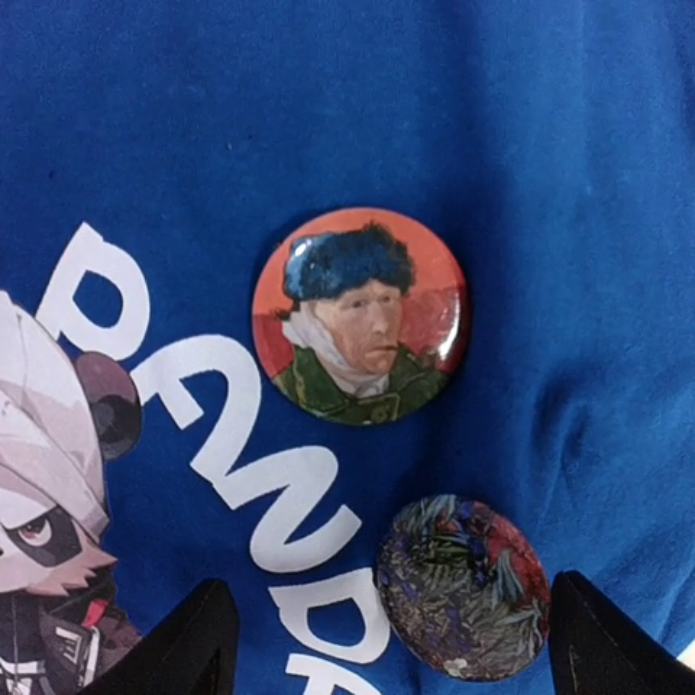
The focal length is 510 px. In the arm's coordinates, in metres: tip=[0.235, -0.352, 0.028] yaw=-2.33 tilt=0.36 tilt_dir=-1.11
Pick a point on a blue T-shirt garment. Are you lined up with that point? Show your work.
Blue T-shirt garment: pixel (624, 165)
Going straight down, the gripper lands at: (376, 579)
Error right in the picture ≈ 0.057 m
Error up in the picture ≈ 0.091 m
Picture right, in the arm's axes = (cos(yaw), sin(yaw)) = (cos(-2.33), sin(-2.33)) = (-0.688, -0.725)
Picture up, in the arm's axes = (-sin(yaw), cos(yaw)) = (0.725, -0.688)
Move = error right × picture right + error up × picture up = 0.057 × (-0.688, -0.725) + 0.091 × (0.725, -0.688) = (0.027, -0.104) m
New position = tip + move = (0.235, -0.352) + (0.027, -0.104) = (0.262, -0.456) m
Distance to move = √(0.027² + (-0.104)²) = 0.107 m
Lined up (within 0.02 m)? 0.107 ≥ 0.02, so no
